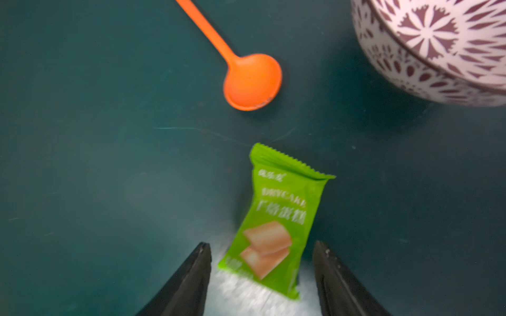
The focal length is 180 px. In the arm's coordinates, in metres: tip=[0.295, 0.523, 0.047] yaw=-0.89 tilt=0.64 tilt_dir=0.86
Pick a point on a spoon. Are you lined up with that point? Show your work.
Spoon: pixel (251, 82)
Spot straight below the gripper: (257, 252)
Error right in the picture ≈ -0.007 m
Error up in the picture ≈ 0.105 m
Picture right, in the arm's axes = (cos(yaw), sin(yaw)) = (cos(-0.89), sin(-0.89)) = (0.629, -0.777)
Picture up, in the arm's axes = (-sin(yaw), cos(yaw)) = (0.777, 0.629)
Move = error right × picture right + error up × picture up = -0.007 × (0.629, -0.777) + 0.105 × (0.777, 0.629) = (0.077, 0.071) m
Target = tip + move = (0.295, 0.523) + (0.077, 0.071) = (0.372, 0.594) m
Distance to move = √(0.077² + 0.071²) = 0.105 m
Lined up (within 0.02 m)? 0.105 ≥ 0.02, so no
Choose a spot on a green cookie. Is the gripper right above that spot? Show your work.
Green cookie: pixel (276, 218)
Spot straight below the gripper: (257, 252)
Error right in the picture ≈ 0.010 m
Error up in the picture ≈ 0.017 m
Picture right, in the arm's axes = (cos(yaw), sin(yaw)) = (cos(-0.89), sin(-0.89)) = (0.629, -0.777)
Picture up, in the arm's axes = (-sin(yaw), cos(yaw)) = (0.777, 0.629)
Move = error right × picture right + error up × picture up = 0.010 × (0.629, -0.777) + 0.017 × (0.777, 0.629) = (0.019, 0.003) m
Target = tip + move = (0.295, 0.523) + (0.019, 0.003) = (0.314, 0.526) m
Distance to move = √(0.019² + 0.003²) = 0.019 m
Lined up (within 0.02 m)? 0.019 < 0.02, so yes
